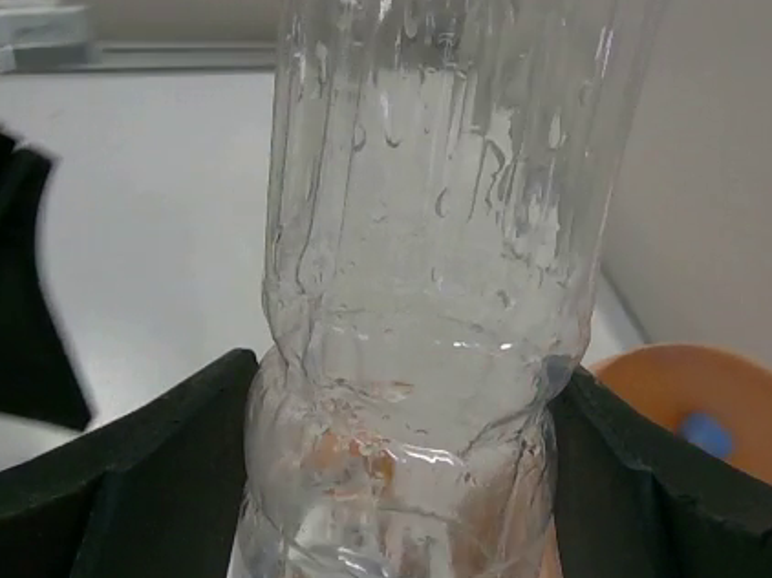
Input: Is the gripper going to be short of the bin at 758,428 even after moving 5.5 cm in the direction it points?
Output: Yes.
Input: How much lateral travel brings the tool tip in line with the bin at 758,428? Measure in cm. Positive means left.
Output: -20.8
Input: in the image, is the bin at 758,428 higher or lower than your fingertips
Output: Lower.
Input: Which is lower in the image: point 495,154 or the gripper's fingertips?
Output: The gripper's fingertips.
